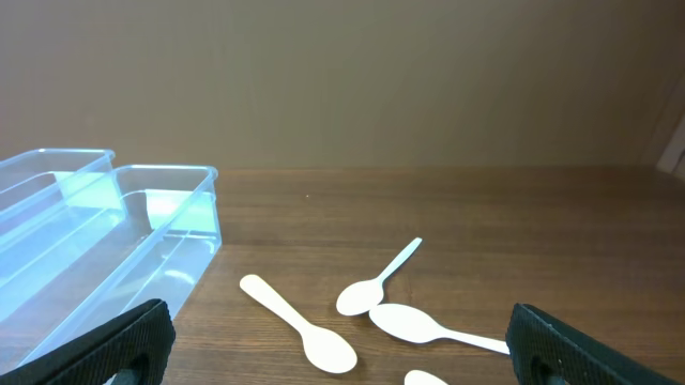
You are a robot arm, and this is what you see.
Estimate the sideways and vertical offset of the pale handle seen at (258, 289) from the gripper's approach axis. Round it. Left by 3 inches, down by 7 inches
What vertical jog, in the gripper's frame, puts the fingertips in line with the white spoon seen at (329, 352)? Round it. Down by 7 inches
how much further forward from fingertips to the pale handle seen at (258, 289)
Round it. 8 inches
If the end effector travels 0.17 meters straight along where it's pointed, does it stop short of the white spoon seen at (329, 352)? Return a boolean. False
